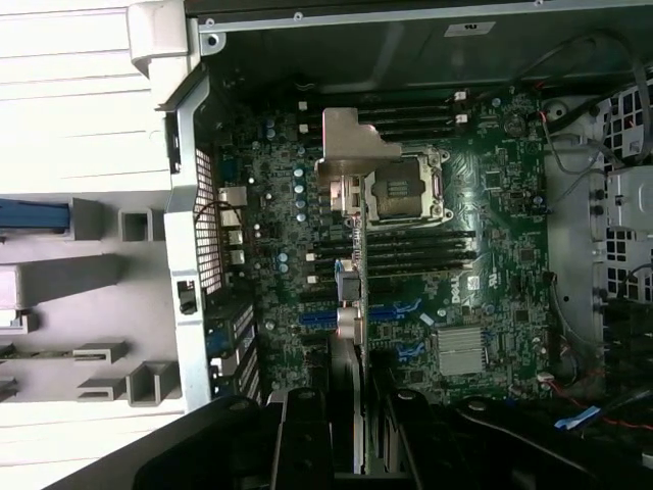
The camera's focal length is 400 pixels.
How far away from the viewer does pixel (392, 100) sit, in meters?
0.372 m
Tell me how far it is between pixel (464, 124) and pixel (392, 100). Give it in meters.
0.070 m
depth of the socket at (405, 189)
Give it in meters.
0.375 m
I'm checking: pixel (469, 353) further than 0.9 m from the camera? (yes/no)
No
